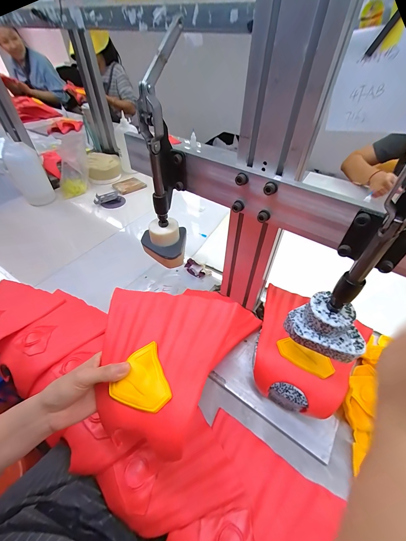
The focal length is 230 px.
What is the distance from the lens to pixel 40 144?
1.125m

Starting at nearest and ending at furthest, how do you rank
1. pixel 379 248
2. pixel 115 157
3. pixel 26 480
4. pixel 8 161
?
pixel 379 248, pixel 26 480, pixel 8 161, pixel 115 157

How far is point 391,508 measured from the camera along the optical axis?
14.8cm

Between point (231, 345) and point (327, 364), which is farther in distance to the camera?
point (231, 345)

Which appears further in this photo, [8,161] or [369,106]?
[8,161]

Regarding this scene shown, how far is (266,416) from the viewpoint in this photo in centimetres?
38.2

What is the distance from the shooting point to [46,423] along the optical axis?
270mm

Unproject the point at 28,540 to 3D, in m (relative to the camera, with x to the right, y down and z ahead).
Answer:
(-0.222, 0.342, 0.290)

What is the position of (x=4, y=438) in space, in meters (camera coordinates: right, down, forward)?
(-0.228, 0.193, 0.263)

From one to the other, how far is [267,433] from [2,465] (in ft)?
1.167

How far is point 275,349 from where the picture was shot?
14.67 inches

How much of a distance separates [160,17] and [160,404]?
0.537m

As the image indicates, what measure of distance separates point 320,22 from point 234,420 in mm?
493

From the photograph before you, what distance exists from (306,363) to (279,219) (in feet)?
0.732

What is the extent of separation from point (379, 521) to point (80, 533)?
1.257ft

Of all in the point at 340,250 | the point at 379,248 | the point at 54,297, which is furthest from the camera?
the point at 54,297

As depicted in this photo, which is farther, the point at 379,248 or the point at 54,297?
the point at 54,297

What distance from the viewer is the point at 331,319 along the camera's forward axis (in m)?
0.274

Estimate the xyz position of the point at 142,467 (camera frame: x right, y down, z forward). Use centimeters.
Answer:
(-8.7, 28.3, 32.8)

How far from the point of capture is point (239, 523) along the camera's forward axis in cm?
29.8

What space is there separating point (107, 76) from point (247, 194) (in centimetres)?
195.7

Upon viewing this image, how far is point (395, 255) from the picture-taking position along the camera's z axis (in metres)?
0.232

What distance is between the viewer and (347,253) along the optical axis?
0.254 metres
